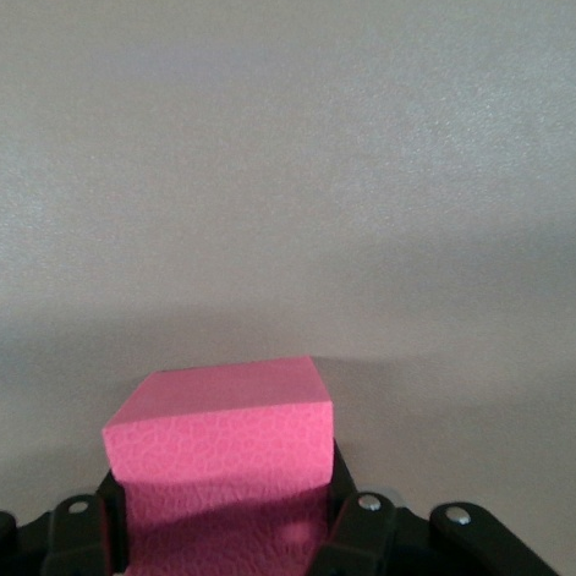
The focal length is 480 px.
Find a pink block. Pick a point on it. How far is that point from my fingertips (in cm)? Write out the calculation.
Where the fingertips would meet: pixel (233, 456), depth ≈ 16.4 cm
Pink block: pixel (219, 453), depth ≈ 11.9 cm
Forward = object depth − fingertip depth = 11.9 − 16.4 = -4.5 cm
Right of the fingertips ≈ -0.1 cm
Down from the fingertips ≈ -1.7 cm
Distance = √(forward² + right² + down²) = √((-4.5)² + (-0.1)² + (-1.7)²) = 4.8 cm
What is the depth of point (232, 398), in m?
0.130
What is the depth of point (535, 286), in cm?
17.7
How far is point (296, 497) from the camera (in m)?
0.121
